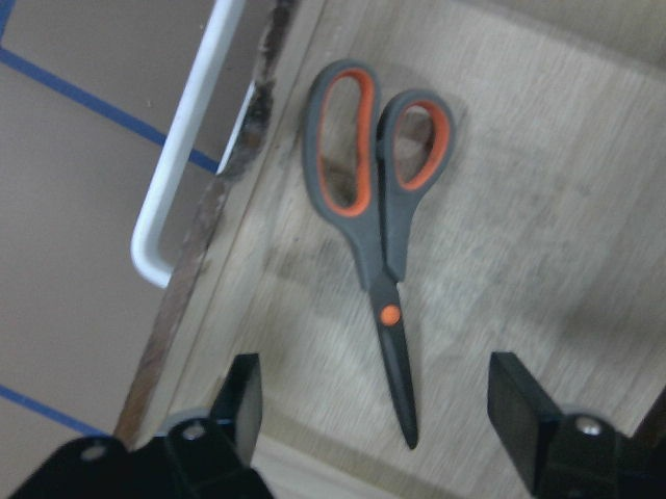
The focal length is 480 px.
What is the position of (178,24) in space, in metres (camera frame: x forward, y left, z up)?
(0.345, 0.114, 0.161)

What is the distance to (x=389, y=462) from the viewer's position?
25.8 centimetres

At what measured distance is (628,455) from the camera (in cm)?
9.7

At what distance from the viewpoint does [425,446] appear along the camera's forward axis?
0.839 feet

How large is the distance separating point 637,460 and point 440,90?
0.610ft

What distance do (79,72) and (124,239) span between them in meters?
0.125

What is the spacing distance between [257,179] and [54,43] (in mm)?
253

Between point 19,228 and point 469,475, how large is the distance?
1.154 ft

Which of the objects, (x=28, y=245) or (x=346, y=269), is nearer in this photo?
(x=346, y=269)

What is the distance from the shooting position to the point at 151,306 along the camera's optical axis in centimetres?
36.5

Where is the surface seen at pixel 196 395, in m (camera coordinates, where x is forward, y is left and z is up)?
(0.233, 0.068, -0.071)

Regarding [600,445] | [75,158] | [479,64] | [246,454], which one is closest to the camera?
[600,445]

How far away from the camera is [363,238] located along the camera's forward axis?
0.741ft

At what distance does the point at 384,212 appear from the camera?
22.6 cm

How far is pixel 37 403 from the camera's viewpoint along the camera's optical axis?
1.217ft

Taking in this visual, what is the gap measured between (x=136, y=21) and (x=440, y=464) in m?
0.353

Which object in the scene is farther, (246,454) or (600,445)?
(246,454)

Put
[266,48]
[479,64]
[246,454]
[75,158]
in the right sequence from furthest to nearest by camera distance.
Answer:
[75,158]
[479,64]
[266,48]
[246,454]

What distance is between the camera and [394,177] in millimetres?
224

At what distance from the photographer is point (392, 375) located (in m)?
0.242

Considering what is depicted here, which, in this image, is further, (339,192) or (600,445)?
(339,192)

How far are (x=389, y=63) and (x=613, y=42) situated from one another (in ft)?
0.356

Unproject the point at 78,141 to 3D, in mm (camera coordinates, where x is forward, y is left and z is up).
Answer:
(352, 190, 78)
